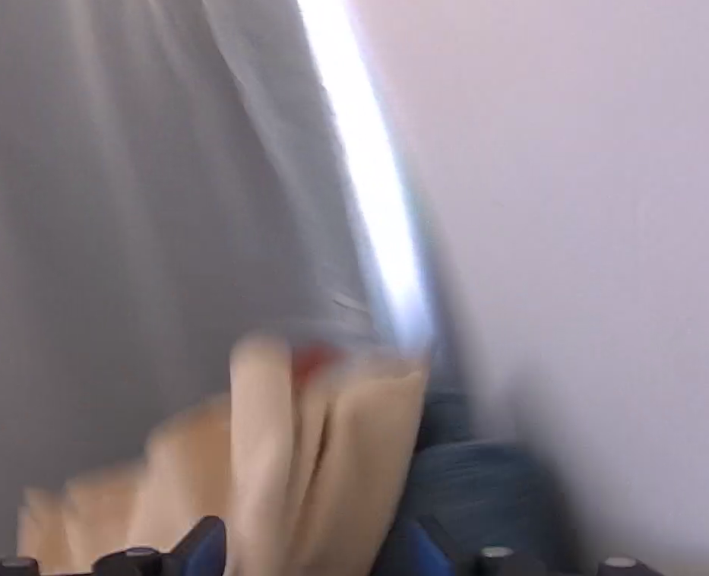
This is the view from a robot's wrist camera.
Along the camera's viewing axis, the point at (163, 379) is 30.4 cm out.
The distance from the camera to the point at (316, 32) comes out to 26.0 cm.
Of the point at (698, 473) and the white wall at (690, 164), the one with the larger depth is the point at (698, 473).
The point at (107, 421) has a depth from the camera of 30.2 cm.
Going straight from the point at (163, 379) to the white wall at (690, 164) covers 28.4 cm.
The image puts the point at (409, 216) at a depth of 27.7 cm.
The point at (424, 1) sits 16.8 cm from the camera.
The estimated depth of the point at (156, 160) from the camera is 27.3 cm.
